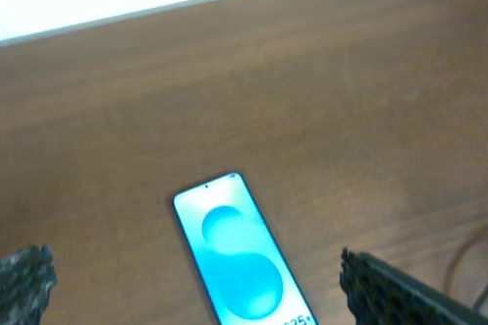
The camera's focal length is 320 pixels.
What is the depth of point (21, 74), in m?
0.400
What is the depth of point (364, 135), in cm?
35.6
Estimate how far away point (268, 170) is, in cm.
33.7
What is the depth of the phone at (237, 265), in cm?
28.8
